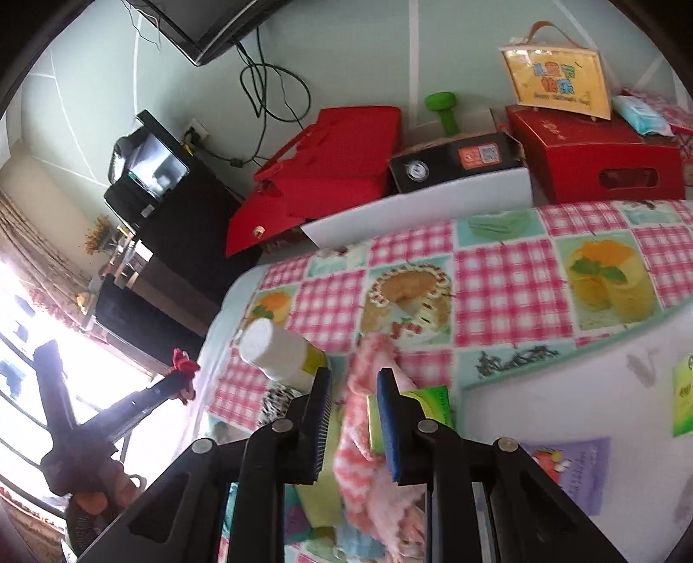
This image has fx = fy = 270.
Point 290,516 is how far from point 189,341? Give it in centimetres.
70.4 centimeters
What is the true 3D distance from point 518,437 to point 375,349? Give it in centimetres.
16.1 centimeters
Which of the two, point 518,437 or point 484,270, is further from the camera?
point 484,270
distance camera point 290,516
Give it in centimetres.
17.9 centimeters
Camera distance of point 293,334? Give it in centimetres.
27.3 centimeters
